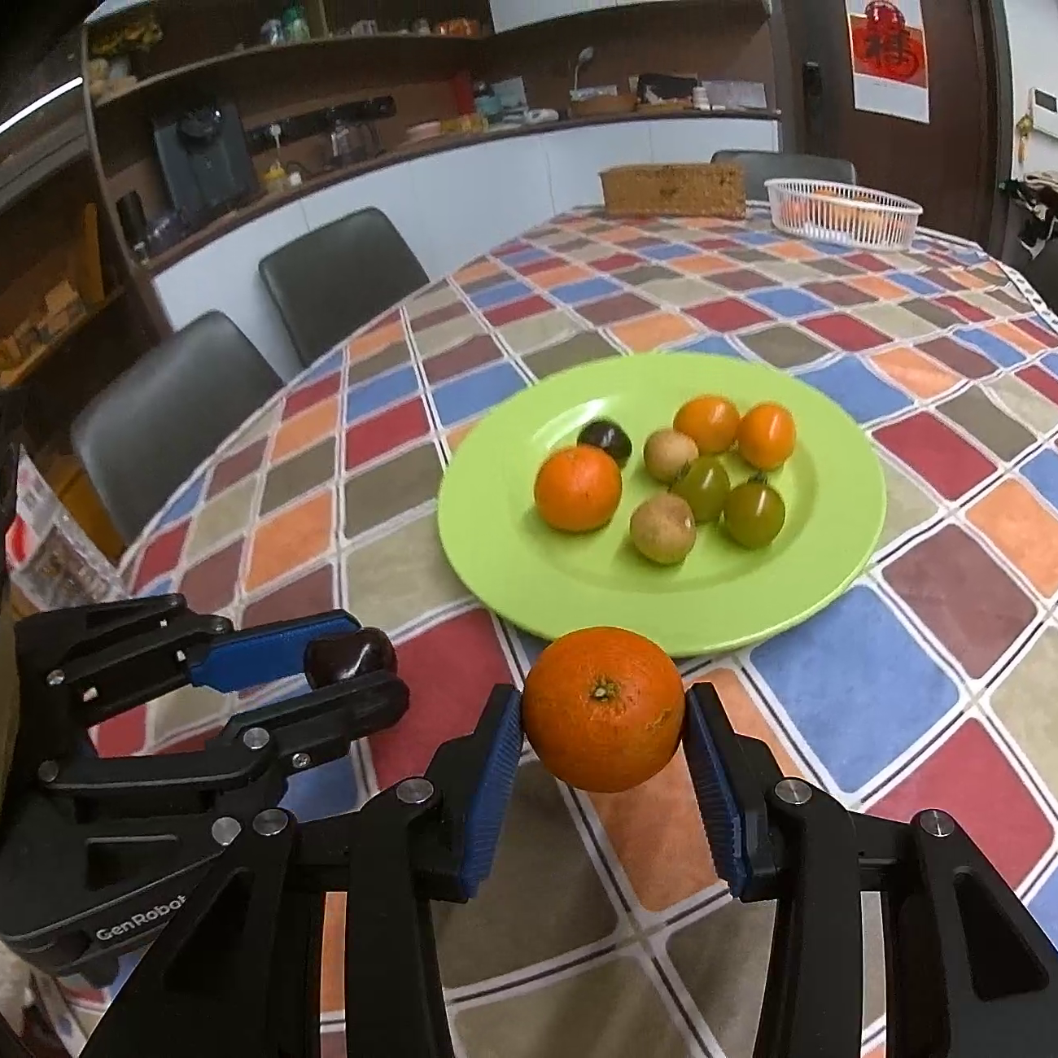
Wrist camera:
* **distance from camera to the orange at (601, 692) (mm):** 107
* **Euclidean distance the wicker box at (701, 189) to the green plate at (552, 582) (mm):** 812
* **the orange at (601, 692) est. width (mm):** 38
